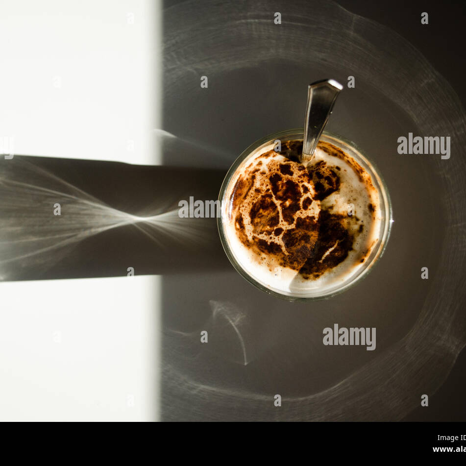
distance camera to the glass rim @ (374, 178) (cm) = 28
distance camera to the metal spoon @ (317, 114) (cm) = 24
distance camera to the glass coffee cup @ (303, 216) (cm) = 29
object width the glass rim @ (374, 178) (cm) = 9
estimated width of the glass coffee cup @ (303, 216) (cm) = 9
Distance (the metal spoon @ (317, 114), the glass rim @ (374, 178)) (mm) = 63
